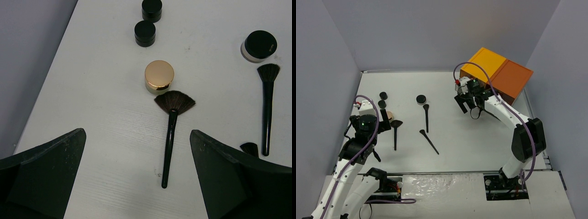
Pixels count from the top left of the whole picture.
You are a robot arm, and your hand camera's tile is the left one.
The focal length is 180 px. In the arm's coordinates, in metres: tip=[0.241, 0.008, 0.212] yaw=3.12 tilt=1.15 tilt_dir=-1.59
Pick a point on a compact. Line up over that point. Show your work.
Compact: at (159, 76)
Going straight down, the gripper lands at: (142, 148)
Gap right in the image: about 0.031 m
Gap up in the image: about 0.128 m
Image right, in the arm's axes = (cos(yaw), sin(yaw)) = (cos(3.12), sin(3.12)) = (-1.000, 0.022)
Image up, in the arm's axes = (-sin(yaw), cos(yaw)) = (-0.022, -1.000)
Move = gap right * image right + gap up * image up = 0.031 * (-1.000, 0.022) + 0.128 * (-0.022, -1.000) = (-0.034, -0.127) m
Target = tip + move = (0.241, 0.008) + (-0.034, -0.127) = (0.207, -0.119) m
Distance to move = sqrt((-0.034)^2 + (-0.127)^2) = 0.131 m
Lined up before the move (within 0.02 m)? 0.131 >= 0.02, so no
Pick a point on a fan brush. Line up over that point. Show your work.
Fan brush: at (170, 132)
Going straight down, the gripper lands at: (142, 148)
Gap right in the image: about 0.053 m
Gap up in the image: about 0.030 m
Image right, in the arm's axes = (cos(yaw), sin(yaw)) = (cos(3.12), sin(3.12)) = (-1.000, 0.022)
Image up, in the arm's axes = (-sin(yaw), cos(yaw)) = (-0.022, -1.000)
Move = gap right * image right + gap up * image up = 0.053 * (-1.000, 0.022) + 0.030 * (-0.022, -1.000) = (-0.054, -0.029) m
Target = tip + move = (0.241, 0.008) + (-0.054, -0.029) = (0.187, -0.021) m
Distance to move = sqrt((-0.054)^2 + (-0.029)^2) = 0.061 m
Lined up before the move (within 0.02 m)? 0.061 >= 0.02, so no
